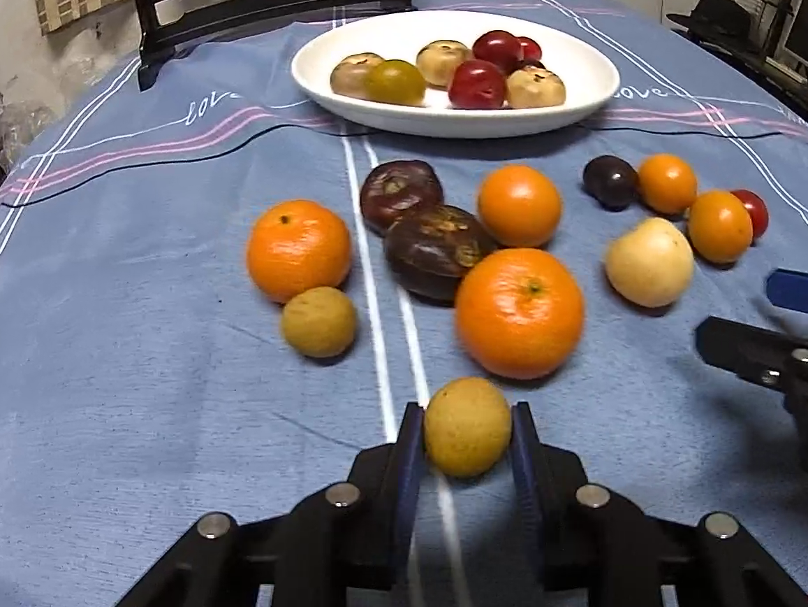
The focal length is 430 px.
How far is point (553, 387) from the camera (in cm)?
15.5
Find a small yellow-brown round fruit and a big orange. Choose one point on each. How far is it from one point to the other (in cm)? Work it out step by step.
Small yellow-brown round fruit: pixel (466, 427), depth ≈ 10.8 cm
Big orange: pixel (517, 307), depth ≈ 13.4 cm
Gap across the image ≈ 3.5 cm
Depth gap = 13.4 - 10.8 = 2.6 cm
Straight-line distance = √(gap across the image² + depth gap²) = √(3.5² + 2.6²) = 4.4 cm
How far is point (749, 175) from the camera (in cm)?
27.0
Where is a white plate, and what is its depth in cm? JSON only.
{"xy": [591, 77], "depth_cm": 31.0}
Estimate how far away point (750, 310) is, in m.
0.18
